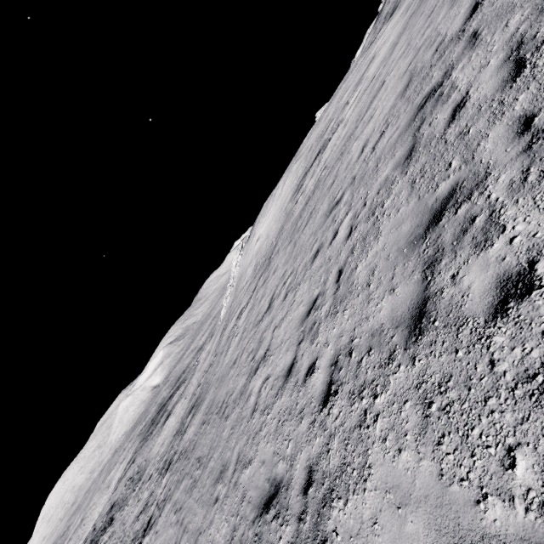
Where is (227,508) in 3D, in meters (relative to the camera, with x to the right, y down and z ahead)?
(-1.11, 5.91, 6.79)

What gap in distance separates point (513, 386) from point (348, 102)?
21289 mm

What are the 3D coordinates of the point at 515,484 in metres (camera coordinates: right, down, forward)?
(1.81, 1.58, 2.02)

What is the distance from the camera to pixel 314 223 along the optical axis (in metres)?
11.4

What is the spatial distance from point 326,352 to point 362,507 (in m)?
2.68

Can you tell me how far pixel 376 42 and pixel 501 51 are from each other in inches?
1015

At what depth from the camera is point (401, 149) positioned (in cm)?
660

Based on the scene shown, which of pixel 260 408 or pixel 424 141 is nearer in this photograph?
pixel 424 141

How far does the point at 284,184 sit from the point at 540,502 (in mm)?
26277

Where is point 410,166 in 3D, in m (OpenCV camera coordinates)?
(2.95, -2.24, 5.77)

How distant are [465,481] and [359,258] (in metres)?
4.31

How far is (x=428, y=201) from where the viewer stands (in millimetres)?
4609

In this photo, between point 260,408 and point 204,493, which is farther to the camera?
point 204,493

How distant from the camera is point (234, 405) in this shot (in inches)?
415

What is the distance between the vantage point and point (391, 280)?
181 inches

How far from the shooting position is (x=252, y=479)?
6180 millimetres

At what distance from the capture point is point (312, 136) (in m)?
26.0

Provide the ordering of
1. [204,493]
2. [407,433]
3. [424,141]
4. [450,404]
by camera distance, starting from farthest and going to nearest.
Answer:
[204,493] → [424,141] → [407,433] → [450,404]

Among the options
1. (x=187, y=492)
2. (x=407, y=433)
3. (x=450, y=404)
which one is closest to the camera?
(x=450, y=404)

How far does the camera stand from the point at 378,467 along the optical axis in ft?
10.5

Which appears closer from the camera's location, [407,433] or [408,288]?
[407,433]

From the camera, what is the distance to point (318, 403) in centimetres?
506

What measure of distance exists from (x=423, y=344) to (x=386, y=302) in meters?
1.17
